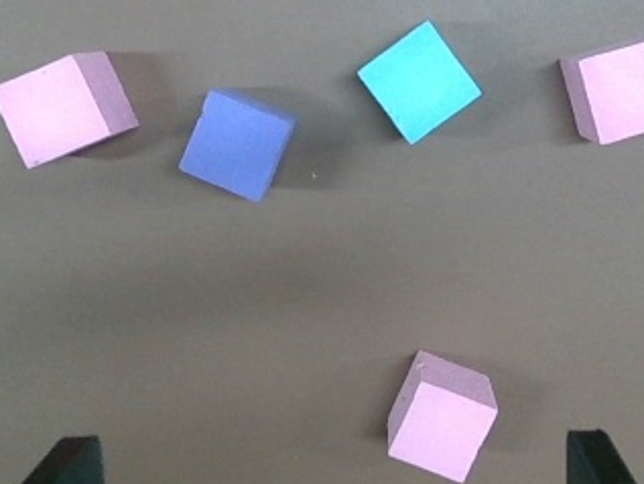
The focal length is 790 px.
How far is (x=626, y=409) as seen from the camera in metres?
0.61

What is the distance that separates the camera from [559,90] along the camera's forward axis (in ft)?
1.82

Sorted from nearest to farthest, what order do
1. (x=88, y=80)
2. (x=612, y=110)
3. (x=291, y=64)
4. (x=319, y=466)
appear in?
1. (x=612, y=110)
2. (x=88, y=80)
3. (x=291, y=64)
4. (x=319, y=466)

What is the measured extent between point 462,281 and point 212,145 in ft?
0.70

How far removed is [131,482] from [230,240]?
21.7 centimetres

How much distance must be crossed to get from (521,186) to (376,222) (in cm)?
11.1

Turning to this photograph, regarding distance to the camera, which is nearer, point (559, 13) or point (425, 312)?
point (559, 13)

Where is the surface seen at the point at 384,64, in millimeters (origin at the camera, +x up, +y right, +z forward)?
(117, 41, 508)

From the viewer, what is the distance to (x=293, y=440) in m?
0.64

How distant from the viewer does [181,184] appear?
0.60 m

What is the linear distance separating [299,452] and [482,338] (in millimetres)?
171

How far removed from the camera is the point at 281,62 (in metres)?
0.57

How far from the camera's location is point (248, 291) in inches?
24.28

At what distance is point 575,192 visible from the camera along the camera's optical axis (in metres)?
0.57

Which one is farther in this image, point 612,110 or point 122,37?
point 122,37

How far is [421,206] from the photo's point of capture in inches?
23.14

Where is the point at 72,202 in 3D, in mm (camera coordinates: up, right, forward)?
(31, -188, 612)

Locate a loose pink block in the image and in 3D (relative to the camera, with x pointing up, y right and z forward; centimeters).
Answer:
(445,417), at (-12.3, 8.8, 56.3)
